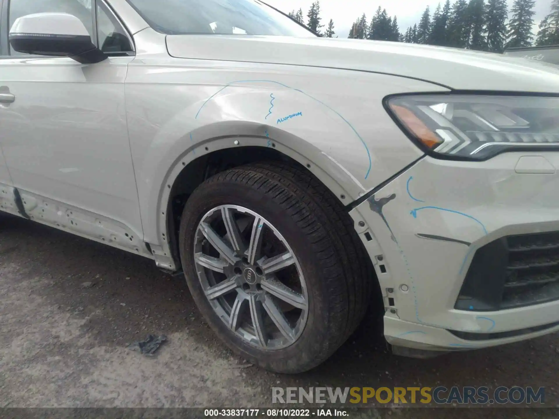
Judging from the image, how far is the debris on ground at (148, 344) from the white mirror cap at (49, 24)?
1.18 m

What is the depth value of the debris on ground at (148, 344)?
1.97 m

camera to the white mirror cap at (49, 24) distance pls
1.79 m

